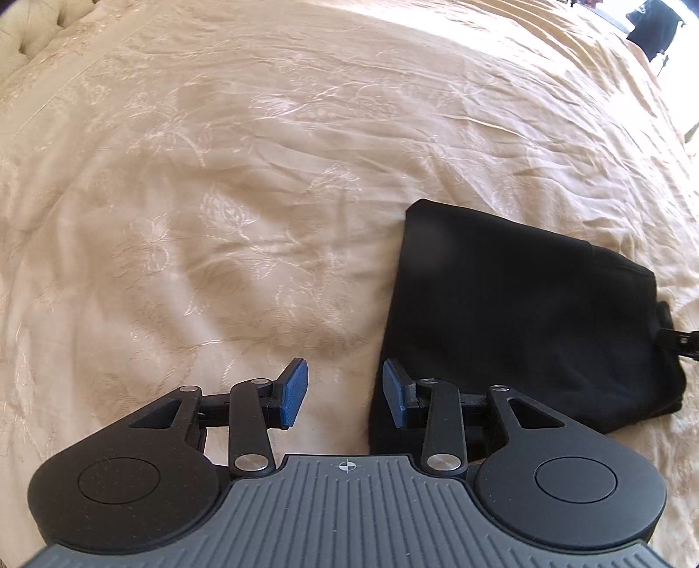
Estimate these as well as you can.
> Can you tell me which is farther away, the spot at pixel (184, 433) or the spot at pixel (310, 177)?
The spot at pixel (310, 177)
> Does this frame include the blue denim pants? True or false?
False
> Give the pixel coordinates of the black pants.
(516, 315)
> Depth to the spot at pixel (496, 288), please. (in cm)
21.7 cm
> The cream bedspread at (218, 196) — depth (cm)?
26.9 cm
